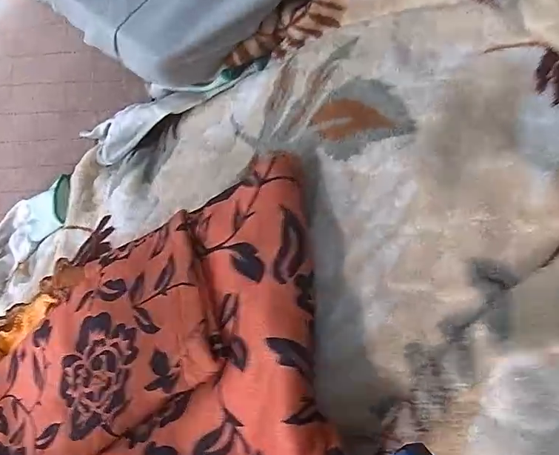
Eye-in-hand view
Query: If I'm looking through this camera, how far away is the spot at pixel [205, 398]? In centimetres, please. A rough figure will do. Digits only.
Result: 20
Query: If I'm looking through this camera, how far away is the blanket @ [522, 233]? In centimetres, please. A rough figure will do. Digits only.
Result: 17
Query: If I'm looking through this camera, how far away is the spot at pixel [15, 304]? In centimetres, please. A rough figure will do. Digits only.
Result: 37
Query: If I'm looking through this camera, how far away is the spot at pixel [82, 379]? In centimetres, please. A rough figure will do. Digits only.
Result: 26
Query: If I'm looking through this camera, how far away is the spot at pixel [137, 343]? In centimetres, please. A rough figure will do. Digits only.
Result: 24
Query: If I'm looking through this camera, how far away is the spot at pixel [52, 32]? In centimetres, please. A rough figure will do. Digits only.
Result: 42
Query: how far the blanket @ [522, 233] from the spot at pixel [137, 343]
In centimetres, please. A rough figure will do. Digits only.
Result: 21
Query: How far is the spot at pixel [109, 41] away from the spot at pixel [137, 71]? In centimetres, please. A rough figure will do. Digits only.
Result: 3
